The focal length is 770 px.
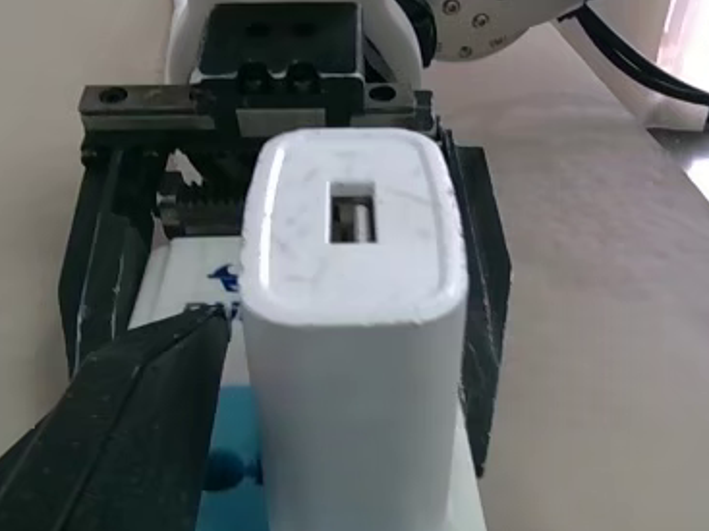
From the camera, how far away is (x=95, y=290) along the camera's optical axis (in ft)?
0.491

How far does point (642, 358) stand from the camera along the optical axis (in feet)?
0.612

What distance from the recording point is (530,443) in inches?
6.37

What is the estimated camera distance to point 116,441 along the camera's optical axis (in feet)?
0.228

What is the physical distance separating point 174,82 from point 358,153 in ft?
0.348

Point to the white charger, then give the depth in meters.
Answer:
(352,392), 0.083 meters

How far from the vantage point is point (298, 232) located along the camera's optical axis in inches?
3.53

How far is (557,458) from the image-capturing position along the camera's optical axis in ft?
0.521

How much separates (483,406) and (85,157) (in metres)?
0.102

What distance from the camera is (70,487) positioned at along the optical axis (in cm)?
6.3

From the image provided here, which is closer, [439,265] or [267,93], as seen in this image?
[439,265]

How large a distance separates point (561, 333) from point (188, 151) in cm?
10.2

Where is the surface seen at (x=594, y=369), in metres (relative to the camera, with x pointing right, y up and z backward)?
(0.059, -0.026, -0.183)

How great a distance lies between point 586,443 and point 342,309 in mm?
104

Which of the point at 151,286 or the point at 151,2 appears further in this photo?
the point at 151,2

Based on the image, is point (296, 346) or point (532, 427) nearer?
point (296, 346)

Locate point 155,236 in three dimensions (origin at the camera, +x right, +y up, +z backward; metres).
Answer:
(-0.045, 0.006, -0.176)

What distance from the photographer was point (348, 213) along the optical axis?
3.72 inches
